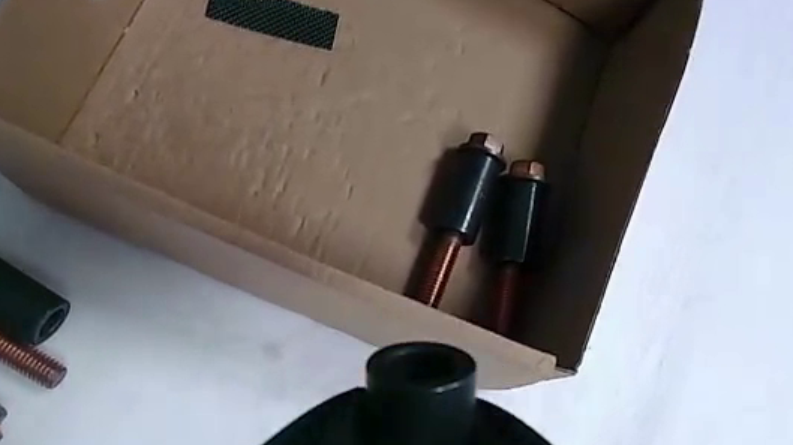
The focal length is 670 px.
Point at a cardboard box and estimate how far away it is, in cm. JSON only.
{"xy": [252, 155], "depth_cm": 25.8}
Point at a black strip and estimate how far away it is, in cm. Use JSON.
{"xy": [245, 8], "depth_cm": 26.8}
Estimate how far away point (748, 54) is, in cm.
33.5
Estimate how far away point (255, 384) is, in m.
0.24
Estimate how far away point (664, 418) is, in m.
0.28
